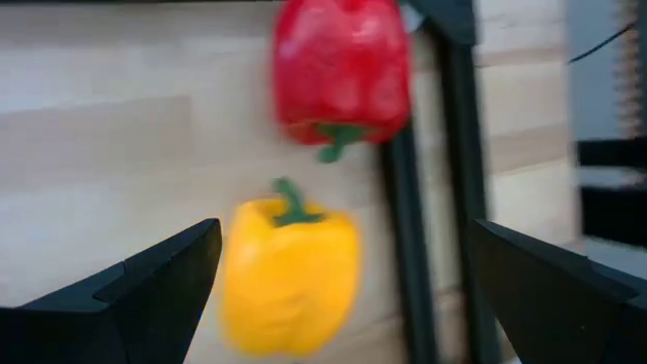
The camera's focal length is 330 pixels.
Prompt: Quick one: depth of the red pepper at [343, 67]?
Response: 166 mm from the camera.

Prompt: How far does the red pepper at [343, 67] sit from the surface at [362, 153]?
Response: roughly 84 mm

Prompt: From this vantage point, how far off is the surface at [560, 273]?
Response: Close to 71 mm.

Prompt: What distance separates the surface at [136, 24] from the camera?
Response: Its depth is about 194 mm.

Prompt: what depth is the surface at [480, 190] at
Response: Somewhere near 251 mm.

Prompt: depth from camera for the surface at [104, 80]
Response: 191 mm or so.

